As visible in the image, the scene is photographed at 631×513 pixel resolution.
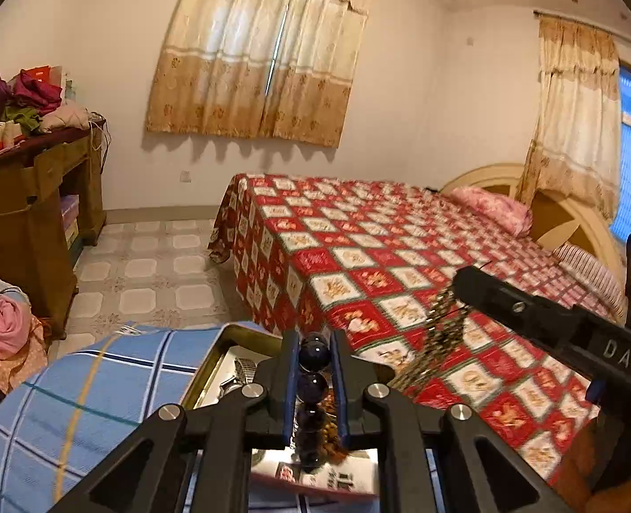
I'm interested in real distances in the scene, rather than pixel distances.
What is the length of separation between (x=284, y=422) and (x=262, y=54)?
2.092 metres

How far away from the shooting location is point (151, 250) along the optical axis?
1486 millimetres

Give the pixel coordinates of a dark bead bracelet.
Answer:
(313, 388)

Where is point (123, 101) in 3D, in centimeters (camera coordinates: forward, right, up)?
(127.3, -128.1, 106.2)

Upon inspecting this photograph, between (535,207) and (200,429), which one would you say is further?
(535,207)

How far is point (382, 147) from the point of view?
237.6cm

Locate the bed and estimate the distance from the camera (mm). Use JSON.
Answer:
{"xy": [375, 272], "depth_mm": 575}

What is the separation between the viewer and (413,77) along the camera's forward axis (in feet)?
6.885

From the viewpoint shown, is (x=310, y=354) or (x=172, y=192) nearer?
(x=310, y=354)

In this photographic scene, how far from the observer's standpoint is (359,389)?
79mm

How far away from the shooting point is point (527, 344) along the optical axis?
451 millimetres

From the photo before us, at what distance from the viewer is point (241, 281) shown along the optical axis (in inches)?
41.58

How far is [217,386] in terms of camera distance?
251 mm

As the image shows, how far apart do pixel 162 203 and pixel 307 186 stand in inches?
51.25

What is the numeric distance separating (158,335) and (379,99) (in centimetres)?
247.4

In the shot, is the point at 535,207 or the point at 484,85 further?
the point at 484,85

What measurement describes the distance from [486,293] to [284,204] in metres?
0.805

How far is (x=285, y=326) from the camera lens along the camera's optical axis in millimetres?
660

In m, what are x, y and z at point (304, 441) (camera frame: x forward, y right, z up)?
(0.112, -0.005, -0.091)

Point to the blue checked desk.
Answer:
(87, 388)

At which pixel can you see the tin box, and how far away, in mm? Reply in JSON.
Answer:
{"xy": [221, 361], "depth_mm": 280}
